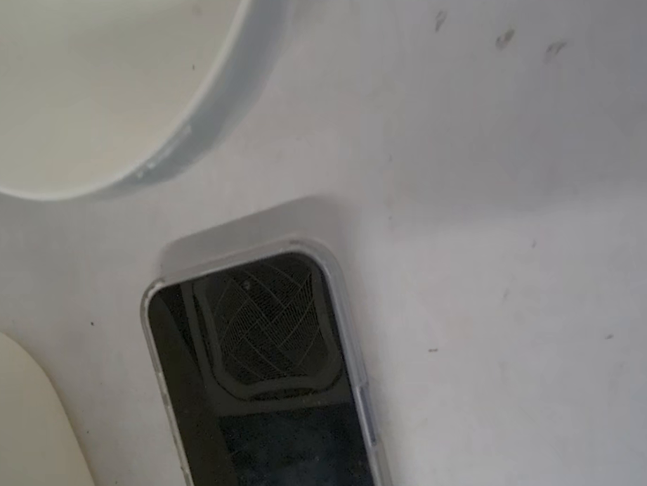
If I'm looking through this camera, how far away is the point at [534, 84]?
14.5cm
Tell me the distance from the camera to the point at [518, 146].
14.7cm
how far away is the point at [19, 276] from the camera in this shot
19.7cm
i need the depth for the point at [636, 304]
14.0cm
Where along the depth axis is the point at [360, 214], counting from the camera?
15.8cm
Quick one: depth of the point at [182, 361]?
17.6cm
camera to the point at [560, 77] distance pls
14.4cm
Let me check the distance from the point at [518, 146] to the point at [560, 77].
1.9cm
